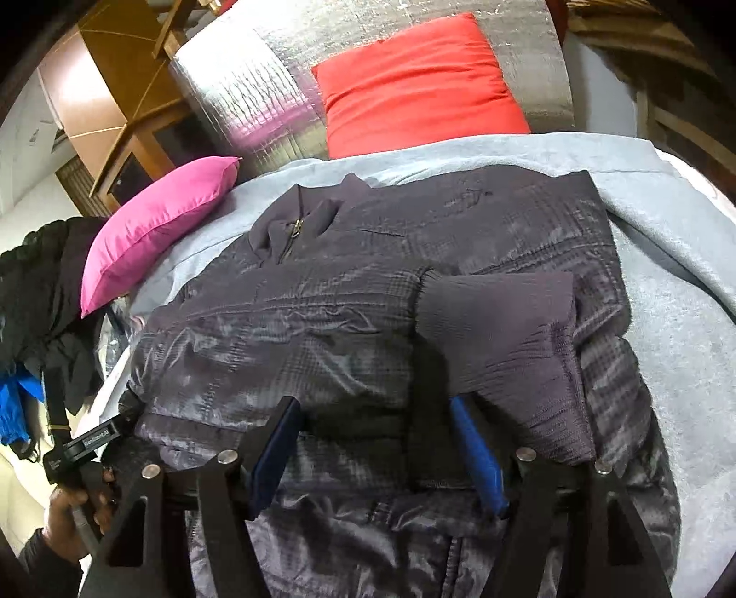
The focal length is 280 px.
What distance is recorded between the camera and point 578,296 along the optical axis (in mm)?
96

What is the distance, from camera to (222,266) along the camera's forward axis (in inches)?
12.24

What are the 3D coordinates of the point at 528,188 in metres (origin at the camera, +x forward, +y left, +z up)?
(0.148, -0.100, 0.085)

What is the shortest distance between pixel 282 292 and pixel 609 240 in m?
0.18

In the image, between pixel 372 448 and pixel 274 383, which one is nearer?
pixel 372 448

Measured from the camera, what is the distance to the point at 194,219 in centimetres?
36.8

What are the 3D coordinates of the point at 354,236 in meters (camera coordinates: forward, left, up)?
(0.215, 0.014, 0.067)

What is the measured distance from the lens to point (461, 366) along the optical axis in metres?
0.11

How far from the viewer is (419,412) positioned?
11.1 centimetres

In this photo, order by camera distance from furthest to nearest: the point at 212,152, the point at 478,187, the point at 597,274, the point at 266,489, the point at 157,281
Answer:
the point at 212,152, the point at 157,281, the point at 478,187, the point at 597,274, the point at 266,489

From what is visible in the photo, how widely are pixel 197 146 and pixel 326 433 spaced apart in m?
0.99

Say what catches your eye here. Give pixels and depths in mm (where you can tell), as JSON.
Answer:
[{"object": "red cushion", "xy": [414, 83], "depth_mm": 387}, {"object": "pale grey blanket", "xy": [681, 285]}, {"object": "pink cushion", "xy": [157, 226], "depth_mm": 334}, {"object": "dark quilted jacket", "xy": [350, 331], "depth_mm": 132}]

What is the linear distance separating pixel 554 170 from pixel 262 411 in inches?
11.23

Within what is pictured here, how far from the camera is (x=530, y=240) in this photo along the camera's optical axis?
12.7 centimetres

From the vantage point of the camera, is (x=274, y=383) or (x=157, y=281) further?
(x=157, y=281)

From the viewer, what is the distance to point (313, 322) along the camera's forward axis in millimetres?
143

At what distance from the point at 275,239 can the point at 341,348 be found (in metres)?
0.21

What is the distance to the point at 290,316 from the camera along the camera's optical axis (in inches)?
5.95
